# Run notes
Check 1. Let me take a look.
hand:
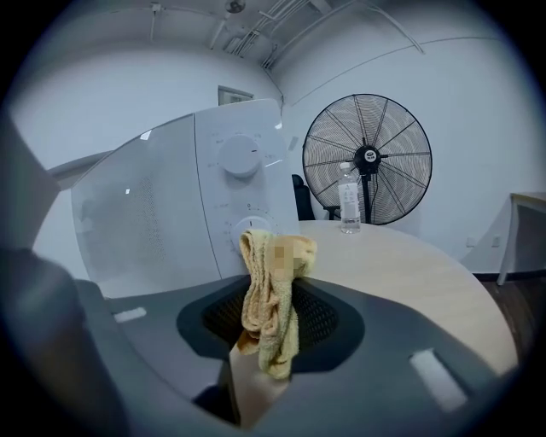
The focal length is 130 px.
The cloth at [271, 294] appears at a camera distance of 8.1 centimeters.
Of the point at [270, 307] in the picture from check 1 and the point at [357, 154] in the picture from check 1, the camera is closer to the point at [270, 307] in the picture from check 1.
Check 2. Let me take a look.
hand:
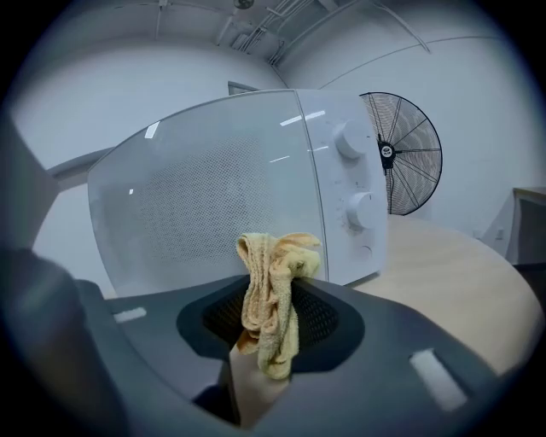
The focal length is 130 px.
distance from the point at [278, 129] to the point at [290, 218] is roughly 8.8 centimeters
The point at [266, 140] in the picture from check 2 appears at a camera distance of 11.1 centimeters.
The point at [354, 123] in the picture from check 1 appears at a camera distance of 58.9 centimeters.
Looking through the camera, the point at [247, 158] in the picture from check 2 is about 11.8 centimeters away.
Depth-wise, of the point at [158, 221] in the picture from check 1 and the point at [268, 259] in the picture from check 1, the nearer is the point at [268, 259] in the picture from check 1.
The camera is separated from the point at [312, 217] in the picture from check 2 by 12.8 centimeters.
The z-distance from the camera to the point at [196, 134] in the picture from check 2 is 10.5 centimeters.
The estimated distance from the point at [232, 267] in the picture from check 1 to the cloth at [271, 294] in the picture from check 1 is 6.7 centimeters.
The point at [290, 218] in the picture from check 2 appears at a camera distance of 12.9 centimeters.
